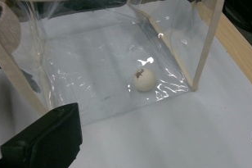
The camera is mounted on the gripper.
grip width for the ball seen at (143,78) (centimeters): 4.2
